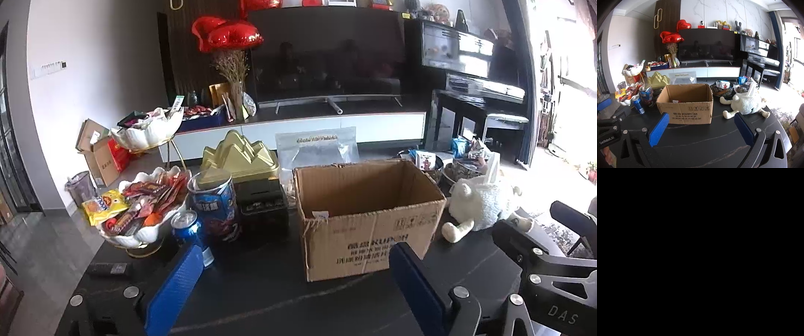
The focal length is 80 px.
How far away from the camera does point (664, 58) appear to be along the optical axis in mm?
1550

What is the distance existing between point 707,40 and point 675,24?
79.1cm

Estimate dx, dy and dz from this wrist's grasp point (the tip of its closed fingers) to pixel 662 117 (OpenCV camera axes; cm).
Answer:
(-5.2, 0.0, -3.9)

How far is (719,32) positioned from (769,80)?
6.198 feet

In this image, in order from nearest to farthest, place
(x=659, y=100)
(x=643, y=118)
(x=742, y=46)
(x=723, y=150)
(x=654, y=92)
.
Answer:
(x=723, y=150), (x=659, y=100), (x=643, y=118), (x=654, y=92), (x=742, y=46)

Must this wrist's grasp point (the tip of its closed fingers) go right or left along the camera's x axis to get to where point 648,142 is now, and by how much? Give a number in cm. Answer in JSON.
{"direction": "left", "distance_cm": 4.9}

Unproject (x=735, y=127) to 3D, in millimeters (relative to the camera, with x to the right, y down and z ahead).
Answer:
(172, 193, 342)

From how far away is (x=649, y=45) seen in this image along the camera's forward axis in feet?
8.445

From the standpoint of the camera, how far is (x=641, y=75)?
1.750ft

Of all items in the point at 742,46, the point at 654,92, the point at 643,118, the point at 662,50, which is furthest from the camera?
the point at 662,50

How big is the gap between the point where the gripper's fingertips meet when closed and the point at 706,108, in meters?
0.182

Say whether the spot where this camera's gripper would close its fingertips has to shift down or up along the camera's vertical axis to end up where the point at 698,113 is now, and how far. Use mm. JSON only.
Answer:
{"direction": "down", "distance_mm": 63}

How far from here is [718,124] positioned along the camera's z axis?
0.364 meters

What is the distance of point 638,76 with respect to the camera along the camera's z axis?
1987 millimetres

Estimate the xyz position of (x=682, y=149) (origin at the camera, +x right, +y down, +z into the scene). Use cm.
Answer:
(-7.7, 24.8, 25.3)

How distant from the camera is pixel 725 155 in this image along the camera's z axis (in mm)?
225

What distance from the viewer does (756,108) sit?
375 millimetres

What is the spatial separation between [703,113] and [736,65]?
1523 mm

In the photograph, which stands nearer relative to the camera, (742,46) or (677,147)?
(677,147)

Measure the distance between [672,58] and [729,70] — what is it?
1167 mm

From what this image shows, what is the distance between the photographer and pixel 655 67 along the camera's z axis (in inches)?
53.61

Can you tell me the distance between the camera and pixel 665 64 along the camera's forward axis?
1.370m

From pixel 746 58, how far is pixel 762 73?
49.1 cm

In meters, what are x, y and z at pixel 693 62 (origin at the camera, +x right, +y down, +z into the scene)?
(-0.176, -0.571, 1.662)

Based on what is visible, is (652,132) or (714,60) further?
(714,60)

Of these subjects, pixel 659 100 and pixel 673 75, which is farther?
pixel 673 75

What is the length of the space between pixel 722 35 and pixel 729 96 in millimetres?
1425
